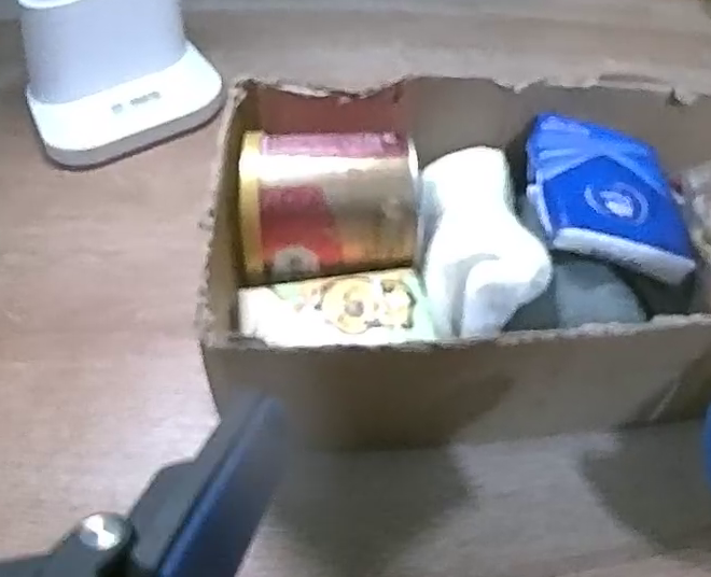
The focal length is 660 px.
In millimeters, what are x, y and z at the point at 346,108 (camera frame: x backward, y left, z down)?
(-249, 5, -69)

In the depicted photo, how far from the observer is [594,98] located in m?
0.248

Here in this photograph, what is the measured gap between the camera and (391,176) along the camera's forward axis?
0.221 metres

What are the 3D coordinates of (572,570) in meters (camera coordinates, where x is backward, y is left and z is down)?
(-0.187, -0.064, 0.090)

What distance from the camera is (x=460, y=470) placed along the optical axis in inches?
8.37

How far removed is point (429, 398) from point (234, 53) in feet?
0.935

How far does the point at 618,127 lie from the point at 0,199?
0.962ft

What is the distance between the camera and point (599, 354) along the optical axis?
17.2 cm

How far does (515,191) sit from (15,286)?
8.62 inches

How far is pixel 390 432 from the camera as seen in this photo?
0.666ft

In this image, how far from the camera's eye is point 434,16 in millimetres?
429

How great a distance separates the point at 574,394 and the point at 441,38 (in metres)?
0.294

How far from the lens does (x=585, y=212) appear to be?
0.687 feet

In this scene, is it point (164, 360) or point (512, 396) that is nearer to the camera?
point (512, 396)

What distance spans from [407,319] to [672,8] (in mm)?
430

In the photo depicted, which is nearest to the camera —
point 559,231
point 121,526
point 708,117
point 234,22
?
point 121,526

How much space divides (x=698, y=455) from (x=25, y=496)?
0.238 metres

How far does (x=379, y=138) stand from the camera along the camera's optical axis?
23.1 centimetres

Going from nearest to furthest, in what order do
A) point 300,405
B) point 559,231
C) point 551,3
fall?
point 300,405, point 559,231, point 551,3

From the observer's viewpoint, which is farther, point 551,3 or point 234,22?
point 551,3

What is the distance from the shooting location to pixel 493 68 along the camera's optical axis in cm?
38.5

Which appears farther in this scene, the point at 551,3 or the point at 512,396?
the point at 551,3

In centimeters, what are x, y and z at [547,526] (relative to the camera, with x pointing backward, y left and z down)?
(-19.8, -5.9, 7.8)
